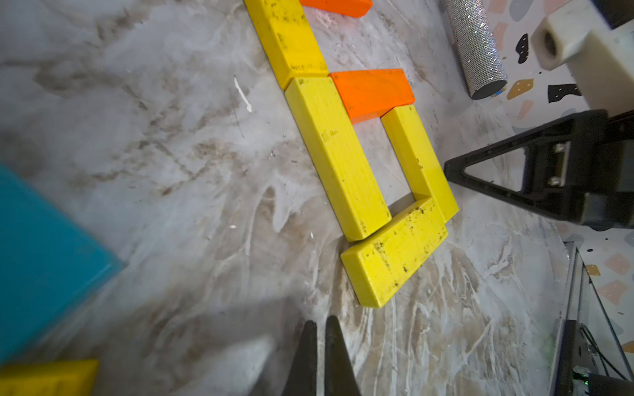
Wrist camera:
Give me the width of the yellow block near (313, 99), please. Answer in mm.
Around 30 mm

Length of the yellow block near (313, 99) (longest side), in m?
Around 0.087 m

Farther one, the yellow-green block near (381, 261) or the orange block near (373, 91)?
The orange block

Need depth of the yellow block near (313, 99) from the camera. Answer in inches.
Around 4.8 in

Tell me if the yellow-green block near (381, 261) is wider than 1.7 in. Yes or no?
No

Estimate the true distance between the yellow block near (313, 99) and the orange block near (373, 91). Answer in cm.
Around 5.7 cm

